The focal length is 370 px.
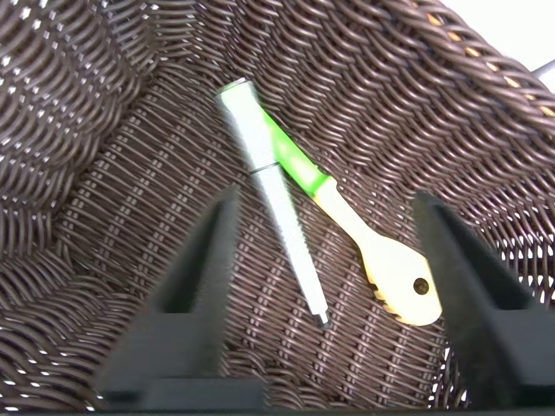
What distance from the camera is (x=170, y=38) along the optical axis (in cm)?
19.6

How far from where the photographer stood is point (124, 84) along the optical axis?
0.619 feet

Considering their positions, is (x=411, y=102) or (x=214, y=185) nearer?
(x=411, y=102)

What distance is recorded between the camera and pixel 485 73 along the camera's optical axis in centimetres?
14.6

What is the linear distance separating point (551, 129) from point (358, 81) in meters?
0.086

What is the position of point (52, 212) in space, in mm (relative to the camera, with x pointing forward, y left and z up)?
(180, 106, -2)

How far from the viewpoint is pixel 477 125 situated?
168mm

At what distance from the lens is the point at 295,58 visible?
186 millimetres

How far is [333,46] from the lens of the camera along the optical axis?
0.169m

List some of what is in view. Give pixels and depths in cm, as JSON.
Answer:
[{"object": "woven basket floor", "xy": [100, 126], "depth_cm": 18.6}, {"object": "white pen", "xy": [274, 190], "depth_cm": 19.8}]

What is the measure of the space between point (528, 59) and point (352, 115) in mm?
82

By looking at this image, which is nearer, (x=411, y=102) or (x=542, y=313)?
(x=542, y=313)

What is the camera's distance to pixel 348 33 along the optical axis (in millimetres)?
159

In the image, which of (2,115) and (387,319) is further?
(387,319)

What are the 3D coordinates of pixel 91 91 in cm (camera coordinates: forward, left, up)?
(17.1, 8.4, 5.3)

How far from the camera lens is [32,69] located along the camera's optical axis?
0.139 meters

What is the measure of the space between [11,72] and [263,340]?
0.526 ft

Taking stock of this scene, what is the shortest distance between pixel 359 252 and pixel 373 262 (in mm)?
12
